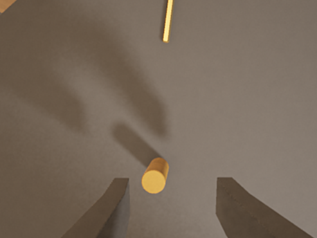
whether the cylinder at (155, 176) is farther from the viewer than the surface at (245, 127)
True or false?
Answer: false
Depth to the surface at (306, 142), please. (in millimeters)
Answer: 181 millimeters
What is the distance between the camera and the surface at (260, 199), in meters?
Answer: 0.19 meters
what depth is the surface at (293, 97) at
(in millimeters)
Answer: 181 millimeters
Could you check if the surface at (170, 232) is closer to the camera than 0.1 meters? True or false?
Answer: false
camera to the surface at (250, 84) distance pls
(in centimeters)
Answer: 18 centimeters
